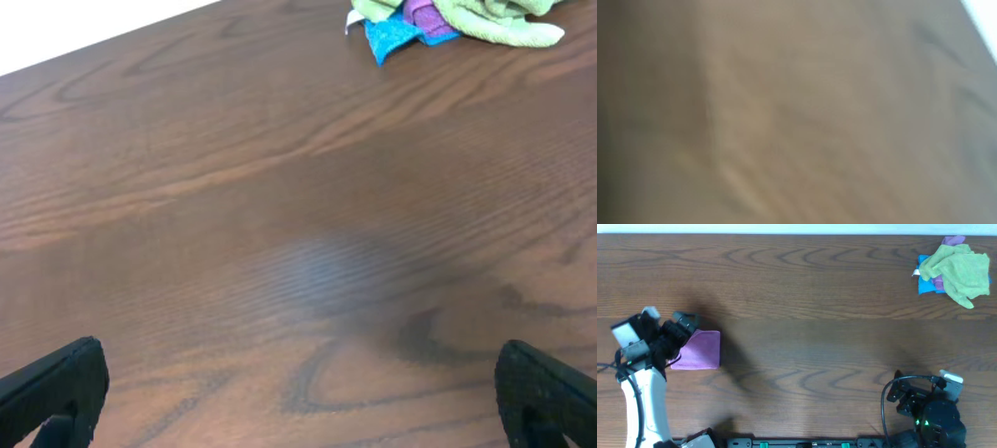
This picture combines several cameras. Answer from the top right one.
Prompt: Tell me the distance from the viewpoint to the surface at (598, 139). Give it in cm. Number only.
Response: 23.3

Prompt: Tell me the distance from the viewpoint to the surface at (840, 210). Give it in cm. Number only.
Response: 37.7

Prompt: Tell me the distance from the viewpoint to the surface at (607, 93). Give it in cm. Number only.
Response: 23.9

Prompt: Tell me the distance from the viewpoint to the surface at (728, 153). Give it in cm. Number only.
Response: 29.8

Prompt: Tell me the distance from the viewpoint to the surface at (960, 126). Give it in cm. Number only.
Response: 53.9

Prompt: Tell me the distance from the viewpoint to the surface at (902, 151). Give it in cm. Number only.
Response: 45.1

